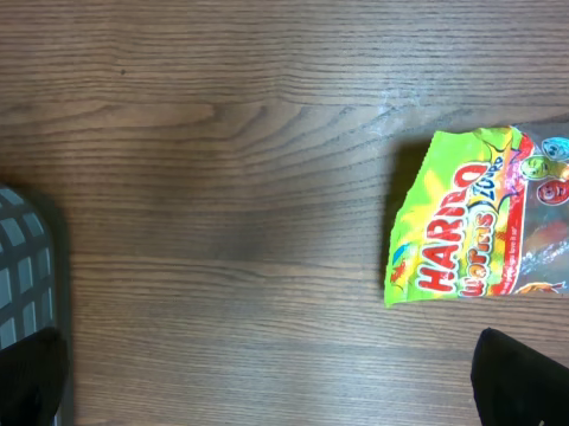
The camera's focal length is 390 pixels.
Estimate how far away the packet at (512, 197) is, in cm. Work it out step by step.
Actual size ≈ 11.6 cm
Opposite edges: (508, 126), (519, 293)
Size in pixels = sqrt((519 - 508)^2 + (293 - 126)^2) = 167 px
Distance = focal length * actual size / size in pixels = 390 * 11.6 / 167 = 27.1 cm
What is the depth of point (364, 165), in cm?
28.9
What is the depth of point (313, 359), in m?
0.326
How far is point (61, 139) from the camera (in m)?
0.306
